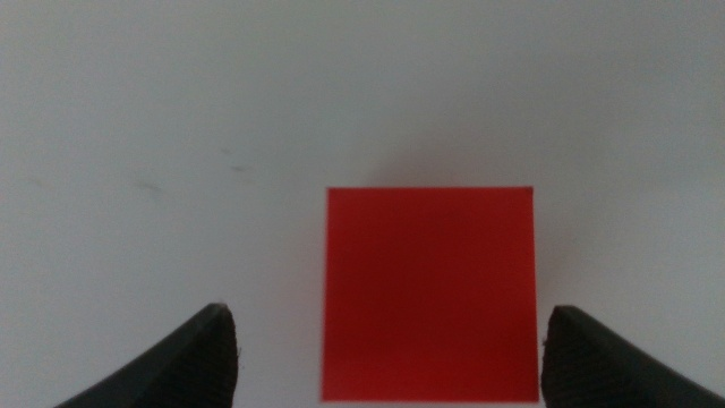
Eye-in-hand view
Prompt: L/R offset to the red cube from the tips?
Response: right by 1.0 cm

Prompt: How far is the red cube in front of your fingers, counting only the gripper's forward direction?
Response: around 0.6 cm

Prompt: What vertical jog, in the gripper's own frame, puts the fingertips in line with the red cube?
Response: up by 1.1 cm

